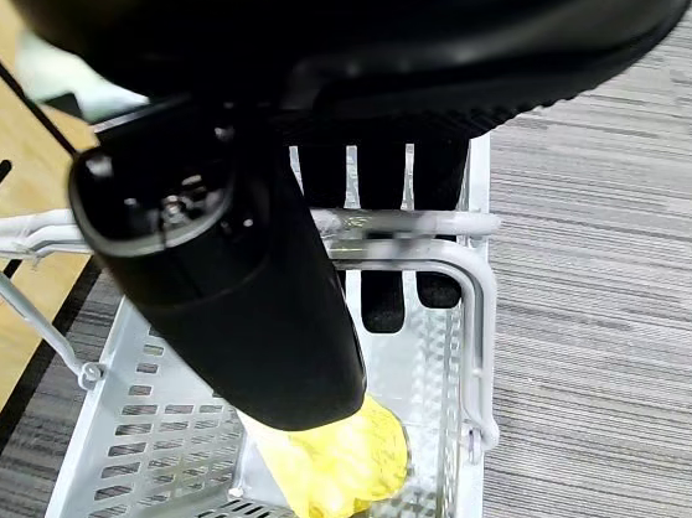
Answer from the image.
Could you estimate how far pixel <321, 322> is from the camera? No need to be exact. Pixel <321, 322> sits about 8 centimeters away.
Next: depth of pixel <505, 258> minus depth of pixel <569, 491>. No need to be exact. 19 centimeters more distance.
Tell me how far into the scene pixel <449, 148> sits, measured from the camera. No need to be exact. It's about 11 centimeters away.
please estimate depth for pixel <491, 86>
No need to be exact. It's about 5 centimeters away.
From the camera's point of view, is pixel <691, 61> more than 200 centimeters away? no
